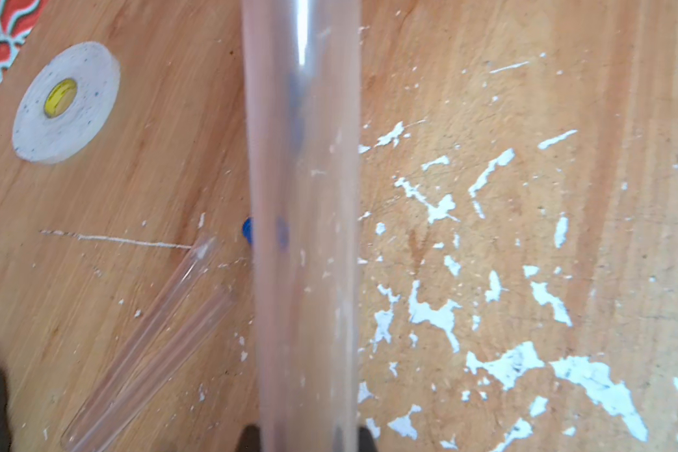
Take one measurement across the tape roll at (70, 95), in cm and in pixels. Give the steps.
Real size ~ 12.1 cm
Opposite edges: (34, 162), (101, 44)
Size in the image = sqrt((101 - 34)**2 + (162 - 44)**2) = 136 px
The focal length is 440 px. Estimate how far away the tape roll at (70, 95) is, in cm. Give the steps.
Distance = focal length * real size / size in the image = 440 * 12.1 / 136 = 39.1 cm
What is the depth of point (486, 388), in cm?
19.8
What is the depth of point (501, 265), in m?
0.214
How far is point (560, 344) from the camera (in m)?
0.193
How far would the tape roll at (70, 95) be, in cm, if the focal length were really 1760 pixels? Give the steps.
Distance = focal length * real size / size in the image = 1760 * 12.1 / 136 = 156.6 cm
